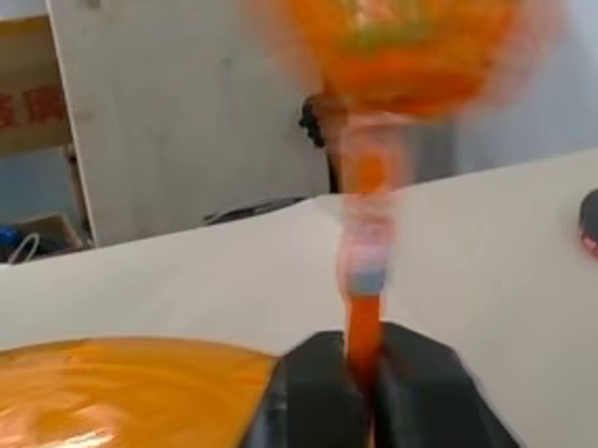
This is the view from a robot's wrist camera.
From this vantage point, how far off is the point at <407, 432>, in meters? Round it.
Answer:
Approximately 0.07 meters
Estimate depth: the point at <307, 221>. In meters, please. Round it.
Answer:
Approximately 0.69 meters
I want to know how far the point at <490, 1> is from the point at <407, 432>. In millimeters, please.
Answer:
Approximately 59 millimeters
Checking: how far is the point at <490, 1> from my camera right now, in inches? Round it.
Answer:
Approximately 4 inches
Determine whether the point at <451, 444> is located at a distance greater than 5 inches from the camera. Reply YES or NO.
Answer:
NO
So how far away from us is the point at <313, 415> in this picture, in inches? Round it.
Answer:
Approximately 3 inches
